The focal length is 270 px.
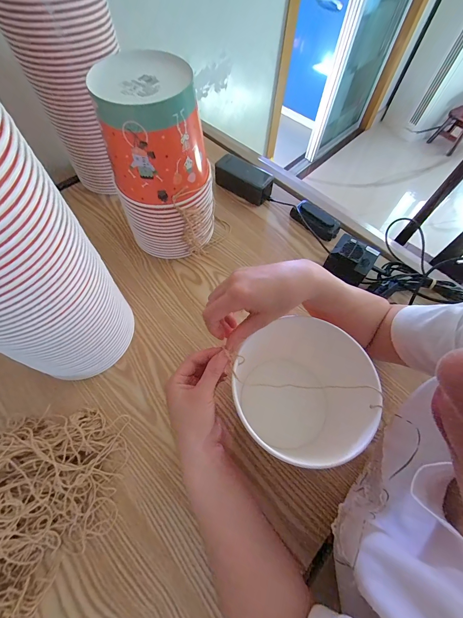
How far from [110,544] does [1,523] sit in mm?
124

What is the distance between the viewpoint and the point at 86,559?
12.74 inches

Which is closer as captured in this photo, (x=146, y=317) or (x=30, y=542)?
(x=30, y=542)

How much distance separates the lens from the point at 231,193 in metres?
0.624

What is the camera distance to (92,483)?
1.153 ft

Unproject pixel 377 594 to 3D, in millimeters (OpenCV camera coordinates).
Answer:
(107, 210, 198)

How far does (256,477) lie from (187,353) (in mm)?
207

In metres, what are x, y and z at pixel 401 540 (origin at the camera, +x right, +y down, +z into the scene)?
(0.153, 0.208, 0.242)

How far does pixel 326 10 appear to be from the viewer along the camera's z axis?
1.784 meters

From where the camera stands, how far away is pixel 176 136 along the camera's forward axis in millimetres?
348

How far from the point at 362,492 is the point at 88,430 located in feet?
1.223

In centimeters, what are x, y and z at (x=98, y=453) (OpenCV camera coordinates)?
(-18.1, 19.7, 36.7)

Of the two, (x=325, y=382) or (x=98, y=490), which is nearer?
(x=98, y=490)

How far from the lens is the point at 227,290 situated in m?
0.281

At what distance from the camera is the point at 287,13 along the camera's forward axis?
109.2 centimetres

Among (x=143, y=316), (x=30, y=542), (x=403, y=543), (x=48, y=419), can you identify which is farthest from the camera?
(x=143, y=316)

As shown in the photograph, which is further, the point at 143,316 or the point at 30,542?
the point at 143,316

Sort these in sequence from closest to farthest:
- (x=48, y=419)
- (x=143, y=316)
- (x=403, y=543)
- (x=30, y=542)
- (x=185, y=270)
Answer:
(x=403, y=543)
(x=30, y=542)
(x=48, y=419)
(x=143, y=316)
(x=185, y=270)

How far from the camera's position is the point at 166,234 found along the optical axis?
490 mm

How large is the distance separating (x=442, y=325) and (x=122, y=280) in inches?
19.40

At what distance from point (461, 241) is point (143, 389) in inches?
43.25

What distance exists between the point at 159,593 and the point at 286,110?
2853 millimetres

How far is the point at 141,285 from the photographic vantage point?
0.506 m
